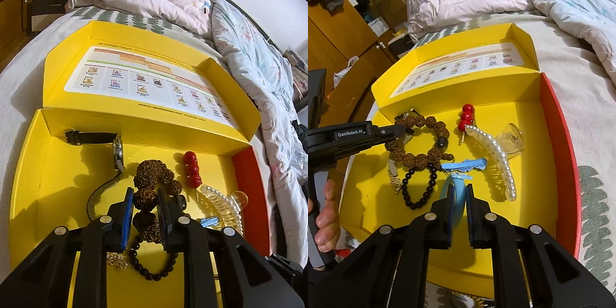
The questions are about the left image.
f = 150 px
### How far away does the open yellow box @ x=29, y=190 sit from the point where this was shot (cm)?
Somewhere near 10.6 cm.

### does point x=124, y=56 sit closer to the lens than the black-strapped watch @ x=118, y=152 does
No.

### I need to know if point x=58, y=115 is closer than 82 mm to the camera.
No.

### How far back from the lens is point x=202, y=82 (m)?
Close to 0.302 m.

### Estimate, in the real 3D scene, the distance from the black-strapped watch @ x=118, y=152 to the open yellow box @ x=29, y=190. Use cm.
Looks like 10.5 cm.

